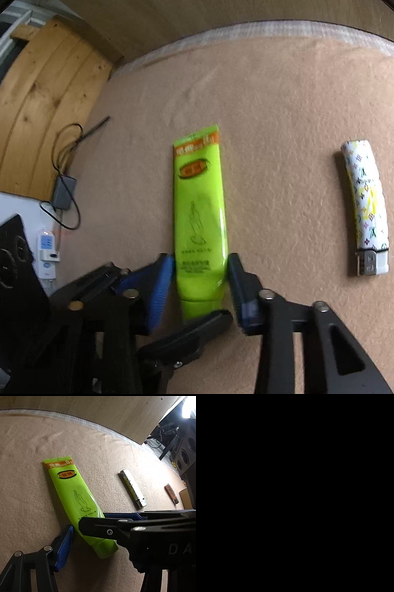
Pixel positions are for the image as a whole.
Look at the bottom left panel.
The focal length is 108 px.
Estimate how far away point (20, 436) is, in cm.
12.7
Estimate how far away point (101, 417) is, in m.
0.250
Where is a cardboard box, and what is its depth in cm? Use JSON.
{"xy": [186, 498], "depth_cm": 32.3}
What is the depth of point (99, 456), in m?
0.192
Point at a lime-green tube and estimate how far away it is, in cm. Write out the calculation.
Location: (74, 496)
Opposite edges: (66, 514), (94, 498)
Span in pixels = sqrt((94 - 66)**2 + (514 - 498)**2) = 32 px
True span ~ 3.7 cm
Depth = focal length * true span / span in pixels = 108 * 3.7 / 32 = 12.5 cm
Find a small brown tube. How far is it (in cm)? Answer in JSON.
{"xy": [171, 493], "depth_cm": 27.7}
